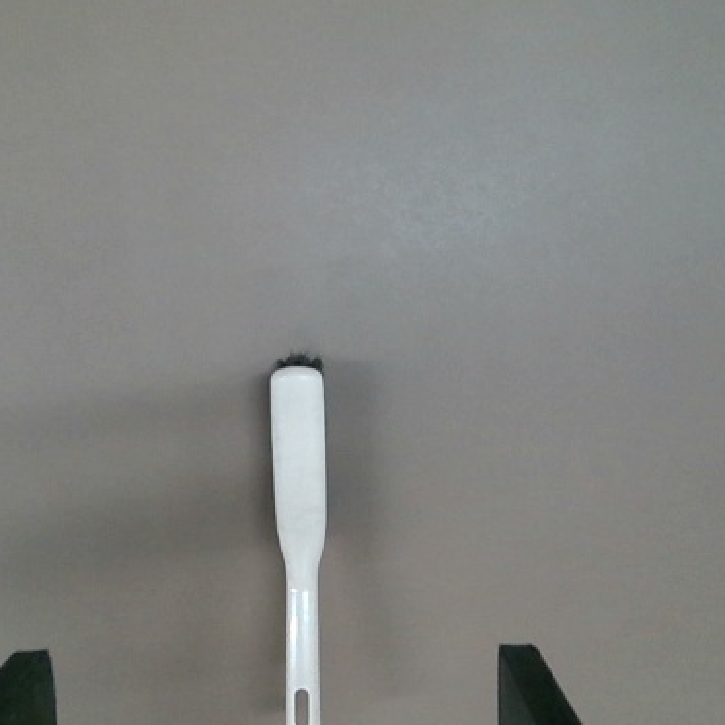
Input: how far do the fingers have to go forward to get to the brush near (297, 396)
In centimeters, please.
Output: Around 38.2 centimeters to go.
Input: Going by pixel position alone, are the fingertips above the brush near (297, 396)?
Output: No.
